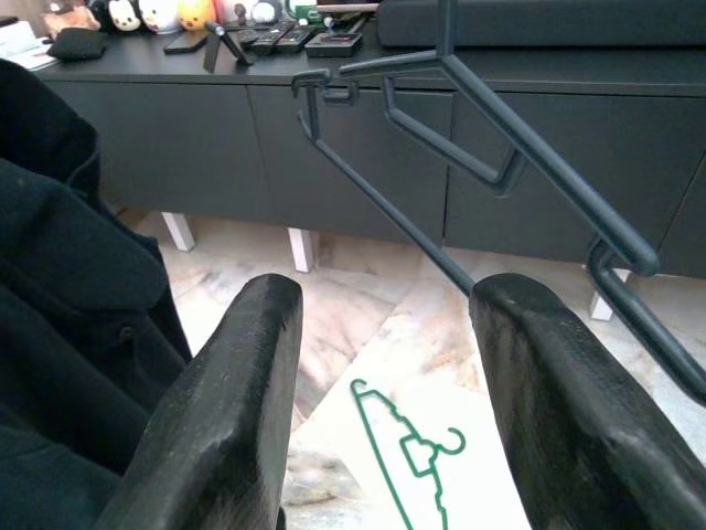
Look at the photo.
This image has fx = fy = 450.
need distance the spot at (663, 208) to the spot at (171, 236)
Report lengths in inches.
47.5 in
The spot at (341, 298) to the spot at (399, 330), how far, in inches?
6.8 in
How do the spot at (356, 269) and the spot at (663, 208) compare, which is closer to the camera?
the spot at (663, 208)
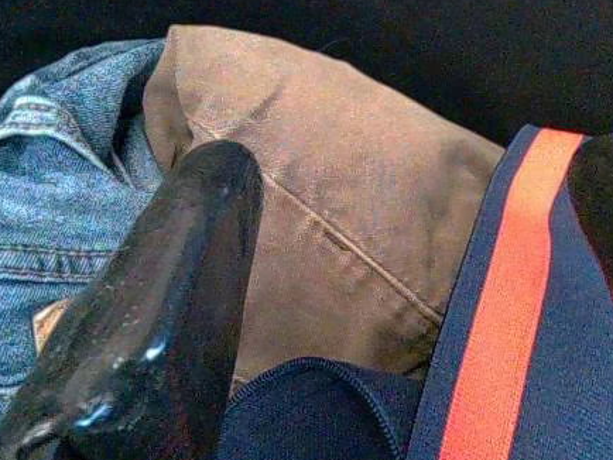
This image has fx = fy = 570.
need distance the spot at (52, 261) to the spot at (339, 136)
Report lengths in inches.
3.8 in
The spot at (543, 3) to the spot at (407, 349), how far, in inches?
5.0 in
